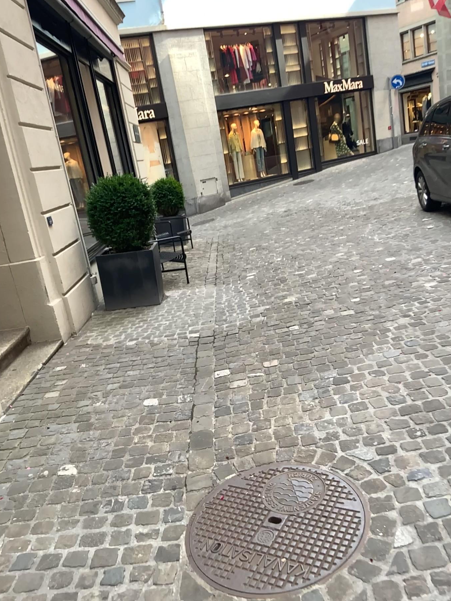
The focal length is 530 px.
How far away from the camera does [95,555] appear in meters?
2.04

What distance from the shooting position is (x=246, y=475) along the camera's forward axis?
237cm

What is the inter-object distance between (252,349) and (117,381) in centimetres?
95

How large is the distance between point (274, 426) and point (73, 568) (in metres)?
1.14

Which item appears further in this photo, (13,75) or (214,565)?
(13,75)

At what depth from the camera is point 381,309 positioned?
155 inches

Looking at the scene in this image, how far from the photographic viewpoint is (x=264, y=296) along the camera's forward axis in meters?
4.92

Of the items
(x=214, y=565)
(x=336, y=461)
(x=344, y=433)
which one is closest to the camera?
(x=214, y=565)

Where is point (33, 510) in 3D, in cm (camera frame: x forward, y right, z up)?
(234, -84, -92)

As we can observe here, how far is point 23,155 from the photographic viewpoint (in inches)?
175

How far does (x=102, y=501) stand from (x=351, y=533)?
108 centimetres

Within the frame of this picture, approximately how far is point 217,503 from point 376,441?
2.49 feet

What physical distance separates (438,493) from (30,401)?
253 centimetres

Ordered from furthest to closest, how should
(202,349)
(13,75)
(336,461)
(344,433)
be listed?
(13,75), (202,349), (344,433), (336,461)

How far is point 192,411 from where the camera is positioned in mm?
3040

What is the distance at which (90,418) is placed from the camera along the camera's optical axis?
312cm

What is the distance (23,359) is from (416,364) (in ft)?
9.78

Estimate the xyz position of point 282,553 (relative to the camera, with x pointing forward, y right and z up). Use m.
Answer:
(1.90, 0.20, -0.90)

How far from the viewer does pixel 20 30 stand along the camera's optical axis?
457cm

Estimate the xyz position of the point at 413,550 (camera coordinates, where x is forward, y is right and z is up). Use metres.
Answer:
(1.78, 0.63, -0.84)

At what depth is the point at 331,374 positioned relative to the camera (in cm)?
311

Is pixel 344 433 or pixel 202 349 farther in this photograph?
pixel 202 349

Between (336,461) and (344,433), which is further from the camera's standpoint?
(344,433)
